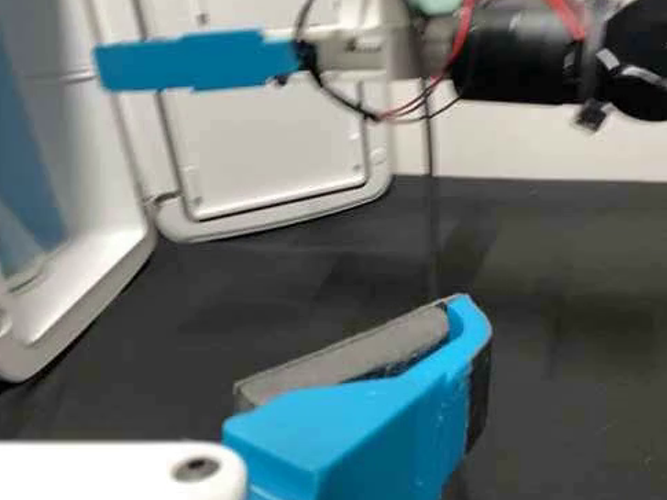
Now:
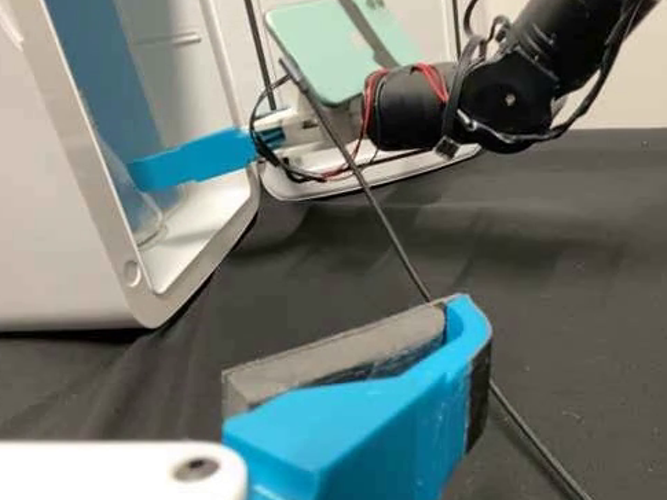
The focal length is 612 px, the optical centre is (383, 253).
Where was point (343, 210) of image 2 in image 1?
[241, 254]
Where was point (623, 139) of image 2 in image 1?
[515, 190]
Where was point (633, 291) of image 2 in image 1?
[512, 339]
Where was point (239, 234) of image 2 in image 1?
[129, 277]
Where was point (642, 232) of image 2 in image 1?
[525, 281]
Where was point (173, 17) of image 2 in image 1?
[65, 53]
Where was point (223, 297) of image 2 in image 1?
[104, 346]
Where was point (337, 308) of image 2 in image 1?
[225, 357]
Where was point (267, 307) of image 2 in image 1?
[151, 356]
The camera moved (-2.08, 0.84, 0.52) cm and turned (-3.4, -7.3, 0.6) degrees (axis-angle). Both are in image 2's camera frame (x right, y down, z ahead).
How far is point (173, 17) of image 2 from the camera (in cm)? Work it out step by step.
Same point in image 1: (65, 53)
Lens distortion: too large to triangulate
Depth by eye ~ 57.3 cm
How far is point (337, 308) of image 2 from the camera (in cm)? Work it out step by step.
Same point in image 1: (225, 357)
Lens distortion: small
Without the rotation = (225, 357) rotated by (3.4, 7.3, -0.6) degrees = (308, 319)
Shift in x = 308 - 337 = -29 px
Pixels from centre = 308 - 383 = -75 px
Depth = (focal length * move right - pixels from centre * move ahead) / shift = (612 * (-2.08) - (-75) * 0.52) / (-29) = (-1272.96 - (-39)) / (-29) = -1233.96 / (-29) = 42.6 cm
